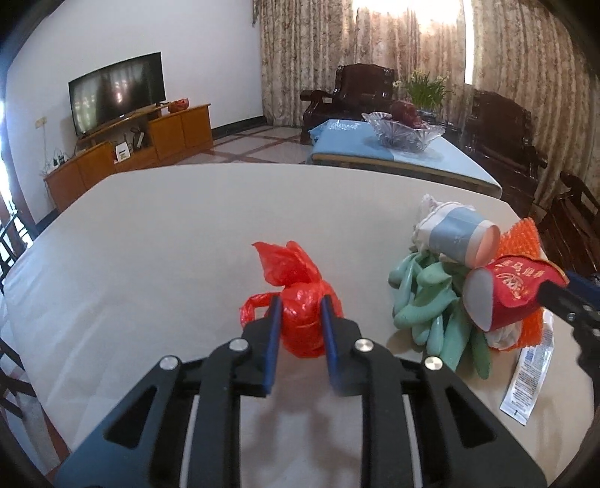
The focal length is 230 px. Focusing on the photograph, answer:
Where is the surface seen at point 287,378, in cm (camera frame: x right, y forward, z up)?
(-1.1, 16.2, -10.5)

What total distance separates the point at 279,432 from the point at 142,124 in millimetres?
3033

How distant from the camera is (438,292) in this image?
181mm

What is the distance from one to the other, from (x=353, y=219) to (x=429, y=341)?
20.7 centimetres

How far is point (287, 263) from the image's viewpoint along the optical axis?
164mm

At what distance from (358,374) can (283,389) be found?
0.114 metres

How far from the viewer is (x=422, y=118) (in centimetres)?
171.6

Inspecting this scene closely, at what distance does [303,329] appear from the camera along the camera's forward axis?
0.120 m

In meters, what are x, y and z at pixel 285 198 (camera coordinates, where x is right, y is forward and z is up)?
(-0.027, 0.384, 0.083)

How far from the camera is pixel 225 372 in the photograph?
0.209ft

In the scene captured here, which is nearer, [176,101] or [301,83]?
[176,101]

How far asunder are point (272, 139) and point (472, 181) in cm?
264.3

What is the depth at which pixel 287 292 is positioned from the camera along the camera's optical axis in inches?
5.43

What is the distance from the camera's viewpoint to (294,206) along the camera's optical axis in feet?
1.187

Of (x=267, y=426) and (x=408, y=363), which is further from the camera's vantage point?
(x=267, y=426)

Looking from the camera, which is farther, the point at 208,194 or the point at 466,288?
the point at 208,194

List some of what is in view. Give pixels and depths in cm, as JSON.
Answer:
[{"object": "knotted red plastic bag", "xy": [302, 311], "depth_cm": 12.4}, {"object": "beige table", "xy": [150, 243], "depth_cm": 30.1}]

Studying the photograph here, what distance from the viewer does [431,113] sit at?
1656mm
